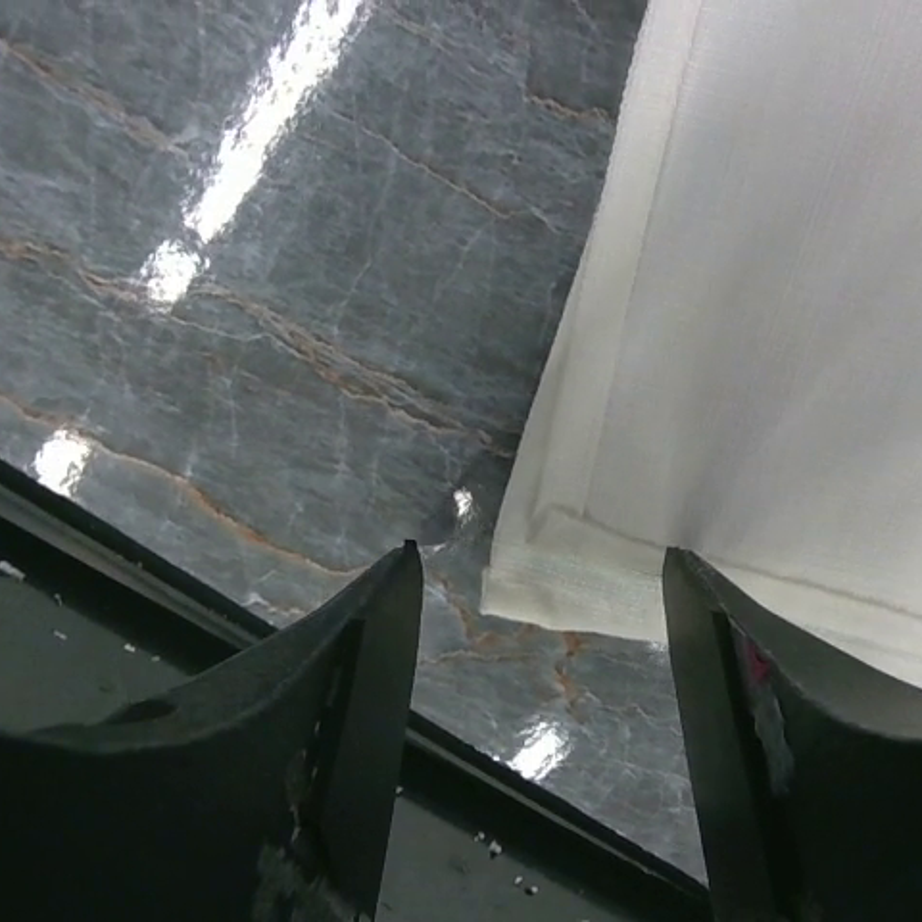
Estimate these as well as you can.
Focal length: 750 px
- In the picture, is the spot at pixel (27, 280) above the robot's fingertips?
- yes
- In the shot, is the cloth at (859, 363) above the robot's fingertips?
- yes
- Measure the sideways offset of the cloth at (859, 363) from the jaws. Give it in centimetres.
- right by 6.1 cm
